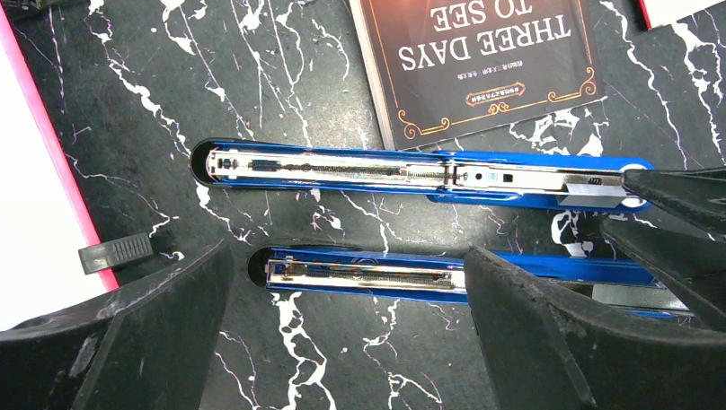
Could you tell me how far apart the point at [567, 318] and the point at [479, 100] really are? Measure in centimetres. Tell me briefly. I'd say 17.9 cm.
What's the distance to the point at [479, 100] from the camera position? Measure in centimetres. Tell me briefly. The depth is 23.4 cm.
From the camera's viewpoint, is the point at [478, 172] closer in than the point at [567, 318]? No
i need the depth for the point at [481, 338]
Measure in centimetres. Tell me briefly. About 13.1 cm from the camera.
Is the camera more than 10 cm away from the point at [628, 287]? Yes
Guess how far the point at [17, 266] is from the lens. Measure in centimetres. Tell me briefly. I'd estimate 16.6 cm.
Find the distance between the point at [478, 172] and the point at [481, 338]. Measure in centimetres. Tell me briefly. Roughly 11.4 cm.
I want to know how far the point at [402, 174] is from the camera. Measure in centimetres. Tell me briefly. 22.1 cm or so.
